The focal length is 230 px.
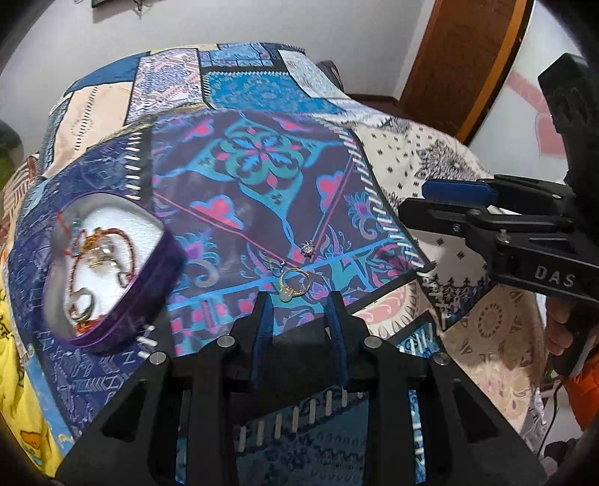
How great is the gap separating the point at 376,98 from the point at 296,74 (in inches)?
65.57

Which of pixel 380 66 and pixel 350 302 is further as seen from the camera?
pixel 380 66

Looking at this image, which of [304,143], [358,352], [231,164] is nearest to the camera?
[358,352]

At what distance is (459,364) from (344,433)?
0.339 ft

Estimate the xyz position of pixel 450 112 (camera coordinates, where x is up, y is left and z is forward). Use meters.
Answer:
(1.009, -1.174, 1.310)

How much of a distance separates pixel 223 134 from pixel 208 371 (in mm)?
184

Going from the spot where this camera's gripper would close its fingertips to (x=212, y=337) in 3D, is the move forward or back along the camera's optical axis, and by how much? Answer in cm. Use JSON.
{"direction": "back", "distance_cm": 1.9}

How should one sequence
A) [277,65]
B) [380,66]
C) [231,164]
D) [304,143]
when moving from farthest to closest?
[380,66] > [277,65] > [304,143] > [231,164]

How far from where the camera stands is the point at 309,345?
12.2 cm

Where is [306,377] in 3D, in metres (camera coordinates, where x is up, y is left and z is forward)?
(-0.075, -0.003, 0.111)

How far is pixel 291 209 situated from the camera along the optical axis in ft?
0.554

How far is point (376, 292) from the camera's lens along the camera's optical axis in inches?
5.88

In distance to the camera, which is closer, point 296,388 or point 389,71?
point 296,388

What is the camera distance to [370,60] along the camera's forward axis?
134.0cm

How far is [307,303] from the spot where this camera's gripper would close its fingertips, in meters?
0.010

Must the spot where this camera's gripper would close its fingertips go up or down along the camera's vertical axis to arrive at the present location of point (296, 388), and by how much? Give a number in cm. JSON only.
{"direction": "down", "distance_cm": 4.5}

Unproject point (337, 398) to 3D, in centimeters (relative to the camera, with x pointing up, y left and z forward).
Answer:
(-8.7, -2.0, 10.4)

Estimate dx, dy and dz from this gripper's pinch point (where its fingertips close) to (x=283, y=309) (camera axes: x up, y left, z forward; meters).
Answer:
(-0.006, 0.010, 0.002)

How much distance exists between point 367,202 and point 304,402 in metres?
0.165

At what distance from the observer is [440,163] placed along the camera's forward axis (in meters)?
0.217

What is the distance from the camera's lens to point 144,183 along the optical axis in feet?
0.488

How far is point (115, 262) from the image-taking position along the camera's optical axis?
9.9cm

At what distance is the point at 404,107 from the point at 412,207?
218.3 centimetres

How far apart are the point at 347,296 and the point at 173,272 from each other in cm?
11.1

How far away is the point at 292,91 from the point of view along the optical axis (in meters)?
0.444

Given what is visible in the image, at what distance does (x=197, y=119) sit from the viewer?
0.185 metres

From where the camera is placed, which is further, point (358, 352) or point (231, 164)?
point (231, 164)
